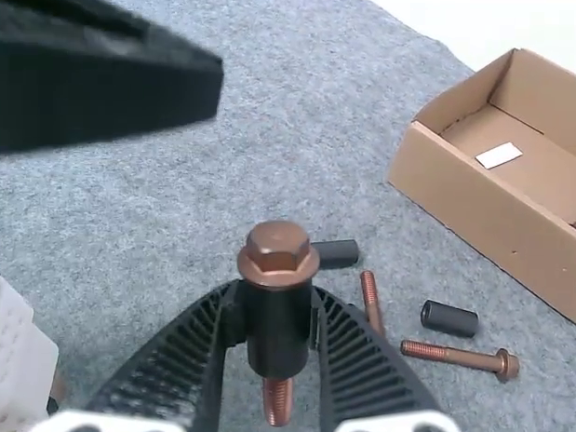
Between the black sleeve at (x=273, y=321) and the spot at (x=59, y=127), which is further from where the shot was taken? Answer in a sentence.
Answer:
The more distant is the black sleeve at (x=273, y=321).
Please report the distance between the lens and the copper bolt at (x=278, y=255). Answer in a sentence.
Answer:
The copper bolt at (x=278, y=255) sits about 4.4 inches away.
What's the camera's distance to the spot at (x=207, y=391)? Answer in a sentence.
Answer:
The spot at (x=207, y=391) sits about 3.5 inches away.
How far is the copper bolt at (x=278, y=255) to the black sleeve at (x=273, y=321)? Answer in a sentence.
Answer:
The distance is about 0.8 inches.
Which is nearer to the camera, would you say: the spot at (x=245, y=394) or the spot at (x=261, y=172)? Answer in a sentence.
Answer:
That's the spot at (x=245, y=394).
